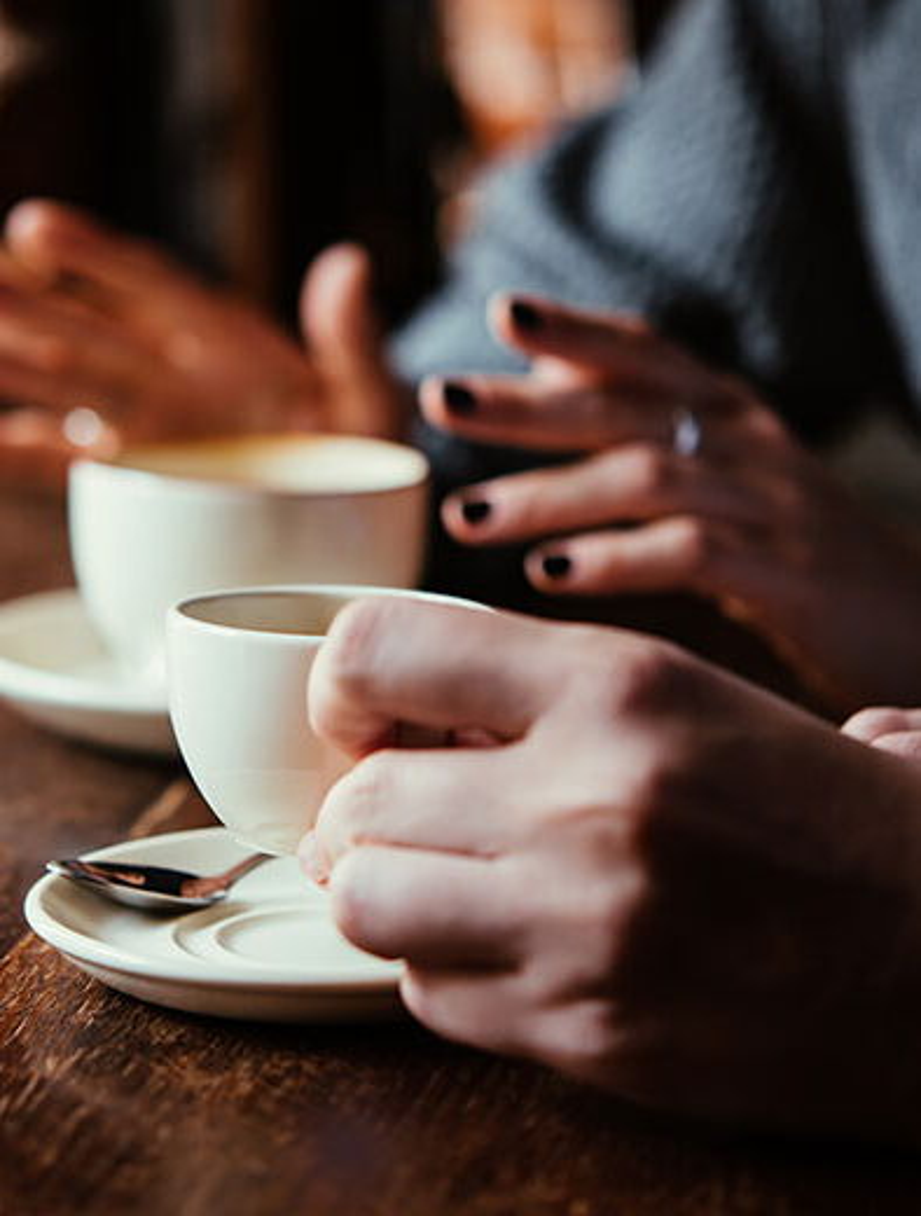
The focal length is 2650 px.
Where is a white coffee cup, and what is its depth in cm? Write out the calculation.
Position in the image: (237, 524)
Opposite edges: (73, 557), (424, 492)
Apparent span = sqrt((424 - 73)^2 + (557 - 492)^2) = 357 px
Physical span: about 11.2 cm
Depth = focal length * physical span / apparent span = 2650 * 11.2 / 357 = 83.1 cm
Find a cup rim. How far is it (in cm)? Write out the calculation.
Position in the image: (253, 489)
Opposite edges: (71, 466), (431, 471)
Apparent span = sqrt((431 - 71)^2 + (471 - 466)^2) = 360 px
Physical span: about 11.9 cm
Depth = focal length * physical span / apparent span = 2650 * 11.9 / 360 = 87.6 cm
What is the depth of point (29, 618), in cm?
91.3
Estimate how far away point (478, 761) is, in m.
0.537
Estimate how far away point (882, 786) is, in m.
0.537
